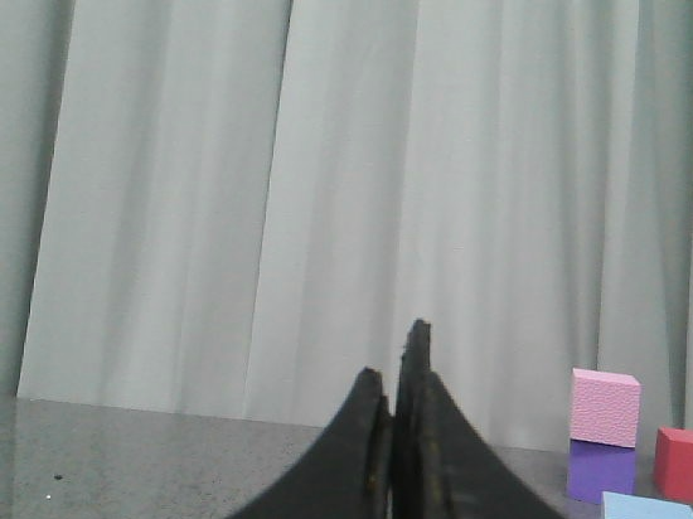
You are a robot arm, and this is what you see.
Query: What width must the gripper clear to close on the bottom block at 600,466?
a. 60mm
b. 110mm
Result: a
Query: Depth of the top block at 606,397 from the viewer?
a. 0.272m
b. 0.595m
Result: b
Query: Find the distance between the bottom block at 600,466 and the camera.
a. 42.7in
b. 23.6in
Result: b
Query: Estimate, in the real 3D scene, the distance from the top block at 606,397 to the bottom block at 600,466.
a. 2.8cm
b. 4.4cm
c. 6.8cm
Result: c
